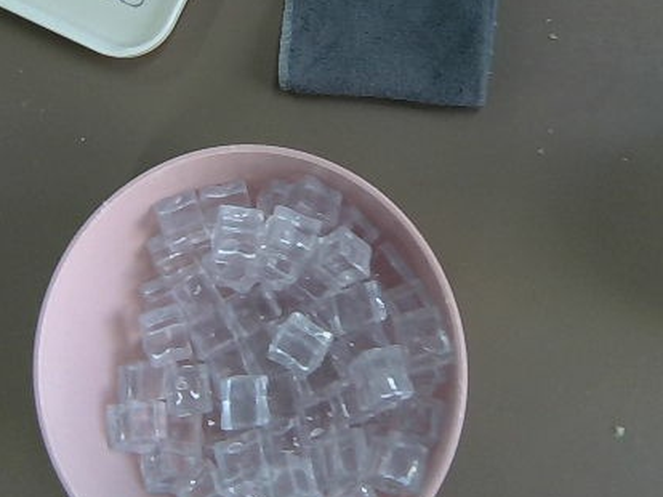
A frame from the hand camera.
Query: Let's figure out how wide the ice at <300, 345> is. Give it in mm. Roughly is fine. Return JSON.
Result: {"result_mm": 27}
Query: what depth is the ice at <300, 345> at
Give it in mm. Roughly is fine. Return JSON.
Result: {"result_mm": 367}
